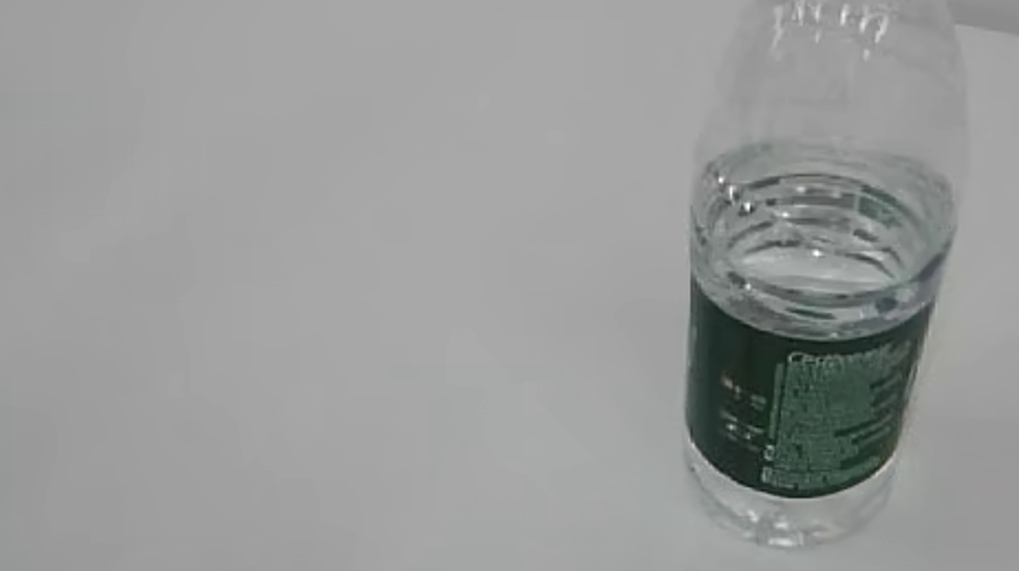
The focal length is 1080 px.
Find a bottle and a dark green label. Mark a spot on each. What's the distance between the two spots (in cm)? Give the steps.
Bottle: at (834, 146), depth ≈ 22.0 cm
Dark green label: at (799, 417), depth ≈ 25.4 cm
Gap across the image ≈ 5.4 cm
Depth gap = 25.4 − 22.0 = 3.4 cm
Total distance = √(gap across the image² + depth gap²) = √(5.4² + 3.4²) = 6.4 cm
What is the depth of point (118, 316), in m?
0.357
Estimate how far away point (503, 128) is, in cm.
42.9
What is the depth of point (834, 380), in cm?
24.5
